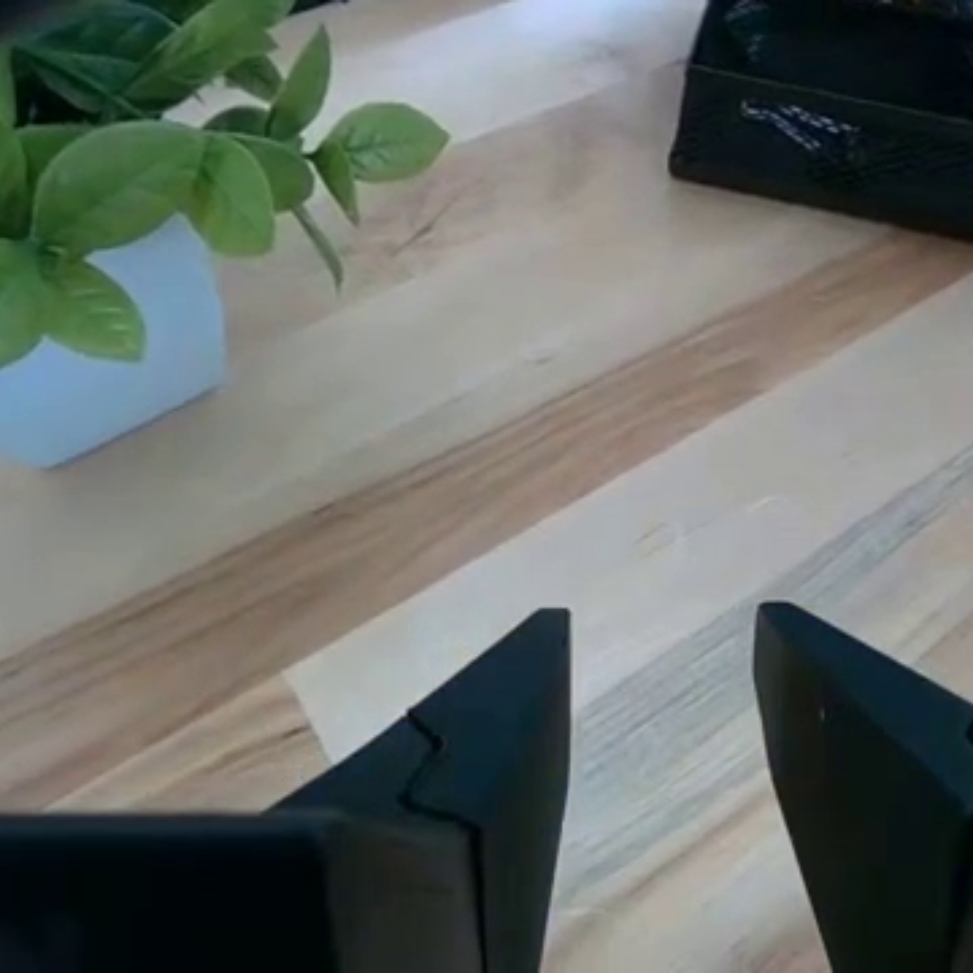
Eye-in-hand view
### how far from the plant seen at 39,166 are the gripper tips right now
around 11.9 cm

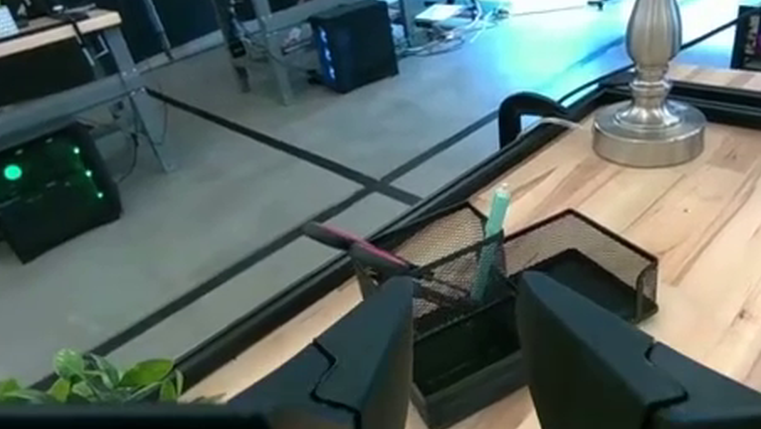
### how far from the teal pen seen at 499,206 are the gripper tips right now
around 27.6 cm

